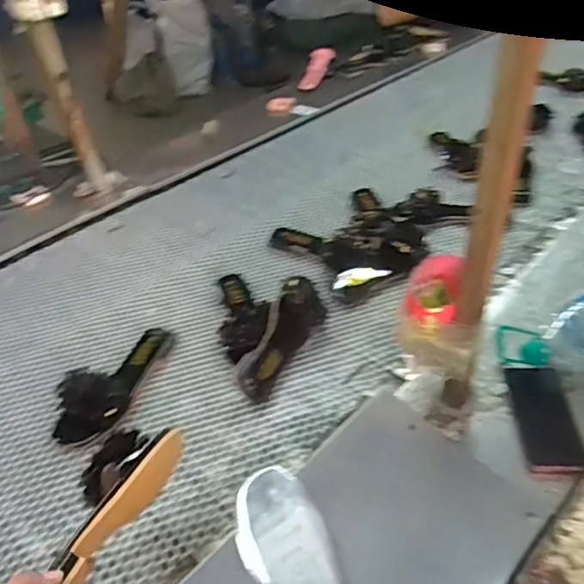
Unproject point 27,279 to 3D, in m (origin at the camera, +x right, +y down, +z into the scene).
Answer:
(-0.531, -0.025, 1.116)

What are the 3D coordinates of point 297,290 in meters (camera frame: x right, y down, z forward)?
(0.009, -0.002, 0.875)

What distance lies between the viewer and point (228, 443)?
77.6 cm

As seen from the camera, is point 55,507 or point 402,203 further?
point 402,203

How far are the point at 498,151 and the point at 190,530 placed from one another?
0.550 m

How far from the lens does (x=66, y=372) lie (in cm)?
90.6

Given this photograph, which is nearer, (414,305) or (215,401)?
(414,305)

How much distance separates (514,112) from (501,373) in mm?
416

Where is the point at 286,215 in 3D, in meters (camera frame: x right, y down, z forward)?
(-0.012, -0.165, 1.207)

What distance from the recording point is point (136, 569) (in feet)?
2.108

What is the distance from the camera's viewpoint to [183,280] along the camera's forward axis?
3.517 feet

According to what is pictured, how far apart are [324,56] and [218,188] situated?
2.527ft

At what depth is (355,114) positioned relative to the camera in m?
1.645

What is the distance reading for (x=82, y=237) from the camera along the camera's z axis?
121.3 cm

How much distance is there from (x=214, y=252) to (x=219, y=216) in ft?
0.443

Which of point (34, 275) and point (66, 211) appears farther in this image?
point (66, 211)

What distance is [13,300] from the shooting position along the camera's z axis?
106.2cm

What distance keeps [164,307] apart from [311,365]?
12.36 inches

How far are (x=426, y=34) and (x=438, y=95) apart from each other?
1.519 ft

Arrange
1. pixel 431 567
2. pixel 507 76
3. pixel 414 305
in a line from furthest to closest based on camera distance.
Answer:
pixel 414 305
pixel 431 567
pixel 507 76

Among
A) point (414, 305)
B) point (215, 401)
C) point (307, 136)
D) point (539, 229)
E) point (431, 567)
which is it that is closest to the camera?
point (431, 567)

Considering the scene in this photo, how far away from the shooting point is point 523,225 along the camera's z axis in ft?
3.716

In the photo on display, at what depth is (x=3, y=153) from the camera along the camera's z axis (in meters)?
1.296
